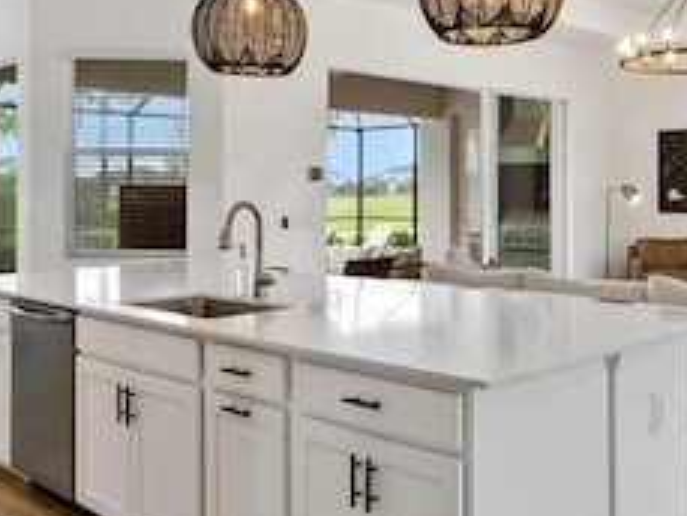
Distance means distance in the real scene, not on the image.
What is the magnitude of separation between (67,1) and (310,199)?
7.20ft

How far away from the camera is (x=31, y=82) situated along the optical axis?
645 cm

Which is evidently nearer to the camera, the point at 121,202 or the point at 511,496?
the point at 511,496

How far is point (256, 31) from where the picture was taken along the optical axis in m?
3.92

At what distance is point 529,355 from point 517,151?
673cm

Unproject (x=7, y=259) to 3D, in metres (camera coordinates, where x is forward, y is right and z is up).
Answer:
(7.45, -2.57, 0.02)

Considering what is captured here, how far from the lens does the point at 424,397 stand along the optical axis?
7.48 feet

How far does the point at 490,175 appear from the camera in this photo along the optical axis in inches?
338

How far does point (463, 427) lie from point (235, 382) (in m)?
0.92

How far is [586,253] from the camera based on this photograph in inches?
360

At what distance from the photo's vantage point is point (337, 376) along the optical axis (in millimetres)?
2531

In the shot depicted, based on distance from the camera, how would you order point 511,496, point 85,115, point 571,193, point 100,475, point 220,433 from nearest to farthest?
point 511,496, point 220,433, point 100,475, point 85,115, point 571,193

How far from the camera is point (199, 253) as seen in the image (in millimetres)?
6563

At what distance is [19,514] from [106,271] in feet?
4.14

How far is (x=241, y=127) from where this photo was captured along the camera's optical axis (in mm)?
6455

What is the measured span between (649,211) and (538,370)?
7817mm

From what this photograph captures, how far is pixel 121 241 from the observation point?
22.1ft

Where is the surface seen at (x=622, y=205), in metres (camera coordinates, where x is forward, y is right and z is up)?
(9.53, 3.08, 0.58)

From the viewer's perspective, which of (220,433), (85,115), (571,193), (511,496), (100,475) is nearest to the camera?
(511,496)

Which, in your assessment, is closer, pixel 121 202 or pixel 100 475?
pixel 100 475

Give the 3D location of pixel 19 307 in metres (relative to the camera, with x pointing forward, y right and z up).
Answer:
(4.09, -1.36, -0.19)

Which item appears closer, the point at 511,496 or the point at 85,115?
the point at 511,496

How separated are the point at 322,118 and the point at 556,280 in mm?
2460
